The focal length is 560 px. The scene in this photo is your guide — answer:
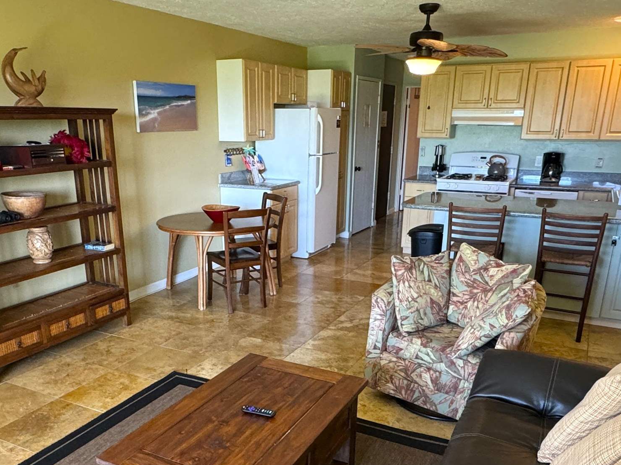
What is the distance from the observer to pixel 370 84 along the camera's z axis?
793 cm

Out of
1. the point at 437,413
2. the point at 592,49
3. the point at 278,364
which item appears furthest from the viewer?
the point at 592,49

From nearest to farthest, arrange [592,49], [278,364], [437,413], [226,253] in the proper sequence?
1. [278,364]
2. [437,413]
3. [226,253]
4. [592,49]

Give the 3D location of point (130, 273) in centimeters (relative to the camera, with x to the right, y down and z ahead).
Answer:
(-163, 39, 495)

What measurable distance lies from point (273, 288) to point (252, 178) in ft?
5.26

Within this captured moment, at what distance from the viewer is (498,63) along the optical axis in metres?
6.71

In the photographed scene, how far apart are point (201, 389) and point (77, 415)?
3.83ft

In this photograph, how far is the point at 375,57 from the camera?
26.8ft

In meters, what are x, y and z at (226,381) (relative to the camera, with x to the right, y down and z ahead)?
(-0.37, 0.66, 2.35)

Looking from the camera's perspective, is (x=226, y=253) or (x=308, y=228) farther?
(x=308, y=228)

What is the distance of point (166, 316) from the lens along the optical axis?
4.62 m

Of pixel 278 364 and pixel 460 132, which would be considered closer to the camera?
pixel 278 364

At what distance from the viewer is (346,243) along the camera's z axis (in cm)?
760

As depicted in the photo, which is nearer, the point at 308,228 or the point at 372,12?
the point at 372,12

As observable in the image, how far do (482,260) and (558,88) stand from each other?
4031 millimetres

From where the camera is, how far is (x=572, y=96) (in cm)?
640

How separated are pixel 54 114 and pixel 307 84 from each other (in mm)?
4025

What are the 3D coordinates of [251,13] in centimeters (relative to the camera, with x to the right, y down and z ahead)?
(-52, -181, 512)

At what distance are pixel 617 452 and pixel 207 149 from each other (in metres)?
4.99

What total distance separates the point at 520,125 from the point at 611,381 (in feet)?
18.0

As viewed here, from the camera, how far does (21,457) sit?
256 cm

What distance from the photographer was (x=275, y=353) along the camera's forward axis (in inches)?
153

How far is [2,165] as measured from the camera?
3439 mm
